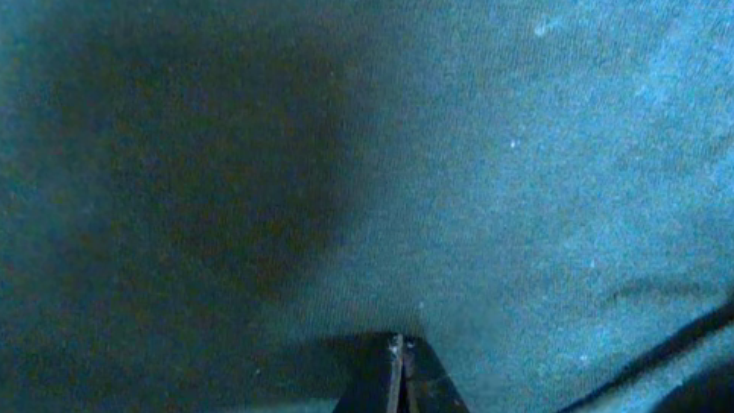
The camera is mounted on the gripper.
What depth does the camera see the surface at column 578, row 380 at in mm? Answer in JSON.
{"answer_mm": 102}
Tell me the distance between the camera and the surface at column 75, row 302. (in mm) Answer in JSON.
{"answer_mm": 88}
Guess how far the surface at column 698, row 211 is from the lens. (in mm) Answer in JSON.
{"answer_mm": 95}
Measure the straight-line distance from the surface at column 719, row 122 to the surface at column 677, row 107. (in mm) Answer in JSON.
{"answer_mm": 11}
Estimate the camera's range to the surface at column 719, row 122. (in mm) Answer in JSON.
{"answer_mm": 91}
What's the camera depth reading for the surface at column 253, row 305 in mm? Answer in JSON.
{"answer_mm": 92}
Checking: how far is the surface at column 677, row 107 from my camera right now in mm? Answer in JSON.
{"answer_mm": 89}
